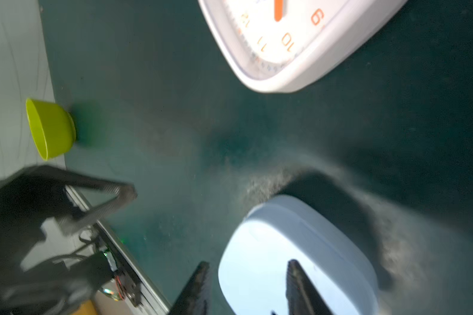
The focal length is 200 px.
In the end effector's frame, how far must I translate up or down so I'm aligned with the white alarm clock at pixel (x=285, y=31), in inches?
The gripper should go 3.8 inches up.
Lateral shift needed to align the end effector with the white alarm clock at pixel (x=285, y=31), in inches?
Maybe 0.7 inches right.
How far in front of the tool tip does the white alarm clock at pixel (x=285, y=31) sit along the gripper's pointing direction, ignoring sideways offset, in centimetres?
About 4.6 centimetres, forward only.
